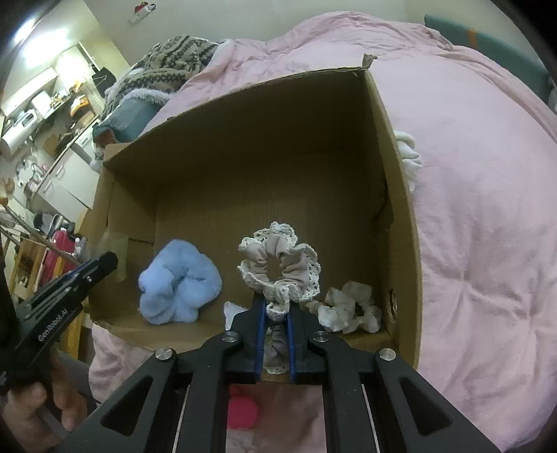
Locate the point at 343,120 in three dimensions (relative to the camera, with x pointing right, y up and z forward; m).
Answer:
(0.055, 0.100, 0.152)

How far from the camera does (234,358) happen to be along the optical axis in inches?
2.83

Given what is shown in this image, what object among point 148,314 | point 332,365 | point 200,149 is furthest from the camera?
point 200,149

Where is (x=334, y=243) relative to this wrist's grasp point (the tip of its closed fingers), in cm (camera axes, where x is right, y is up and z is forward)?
(5.1, 3.5, 6.1)

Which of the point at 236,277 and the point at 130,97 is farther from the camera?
the point at 130,97

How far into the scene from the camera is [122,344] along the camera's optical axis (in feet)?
0.762

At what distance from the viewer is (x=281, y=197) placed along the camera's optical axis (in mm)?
213

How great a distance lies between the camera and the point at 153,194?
26.3 centimetres

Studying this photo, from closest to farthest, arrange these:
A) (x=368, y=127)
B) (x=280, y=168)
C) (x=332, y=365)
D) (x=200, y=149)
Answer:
(x=332, y=365)
(x=368, y=127)
(x=200, y=149)
(x=280, y=168)

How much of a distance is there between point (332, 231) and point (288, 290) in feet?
0.329

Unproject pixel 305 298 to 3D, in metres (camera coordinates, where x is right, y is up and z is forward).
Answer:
(0.016, -0.031, 0.114)

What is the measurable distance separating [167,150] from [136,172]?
2.77 inches

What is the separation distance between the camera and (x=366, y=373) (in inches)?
2.47

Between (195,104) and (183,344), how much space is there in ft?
2.116

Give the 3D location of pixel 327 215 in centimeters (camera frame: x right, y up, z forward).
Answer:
(4.7, 2.4, 19.6)

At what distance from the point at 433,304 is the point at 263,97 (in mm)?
224

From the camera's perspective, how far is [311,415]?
0.133 m

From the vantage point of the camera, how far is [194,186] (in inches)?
9.91

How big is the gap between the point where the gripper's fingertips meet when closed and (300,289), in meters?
0.021

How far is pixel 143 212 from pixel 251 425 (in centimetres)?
27.8

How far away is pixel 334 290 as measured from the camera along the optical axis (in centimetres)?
15.8

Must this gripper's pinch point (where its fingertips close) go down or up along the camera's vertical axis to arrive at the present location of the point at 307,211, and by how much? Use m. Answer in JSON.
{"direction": "up", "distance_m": 0.065}

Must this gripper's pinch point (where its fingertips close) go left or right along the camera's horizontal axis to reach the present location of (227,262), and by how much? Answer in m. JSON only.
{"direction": "left", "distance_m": 0.053}

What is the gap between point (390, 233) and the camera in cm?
12.3

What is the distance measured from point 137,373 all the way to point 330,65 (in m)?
0.804

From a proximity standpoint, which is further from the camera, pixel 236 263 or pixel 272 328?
pixel 236 263

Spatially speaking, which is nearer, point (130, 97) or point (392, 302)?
point (392, 302)
